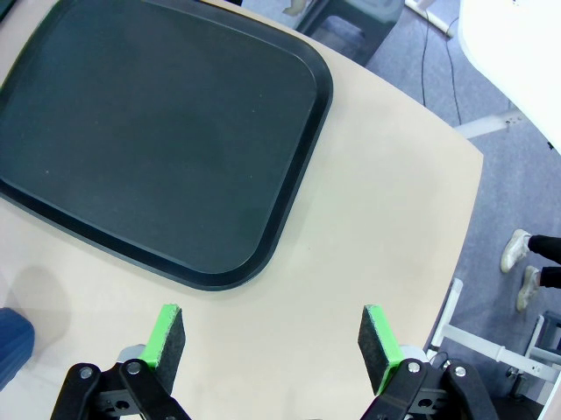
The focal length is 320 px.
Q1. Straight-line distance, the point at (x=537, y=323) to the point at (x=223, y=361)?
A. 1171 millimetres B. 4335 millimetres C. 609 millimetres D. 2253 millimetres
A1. D

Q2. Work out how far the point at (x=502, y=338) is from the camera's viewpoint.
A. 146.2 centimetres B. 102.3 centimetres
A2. A

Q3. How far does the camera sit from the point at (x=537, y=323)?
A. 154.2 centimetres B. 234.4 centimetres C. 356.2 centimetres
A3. A

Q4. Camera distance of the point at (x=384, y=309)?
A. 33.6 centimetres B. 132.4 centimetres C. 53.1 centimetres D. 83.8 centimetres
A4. A

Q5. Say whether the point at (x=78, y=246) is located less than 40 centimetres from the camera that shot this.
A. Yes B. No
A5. A

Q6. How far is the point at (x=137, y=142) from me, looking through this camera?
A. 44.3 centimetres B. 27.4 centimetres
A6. B

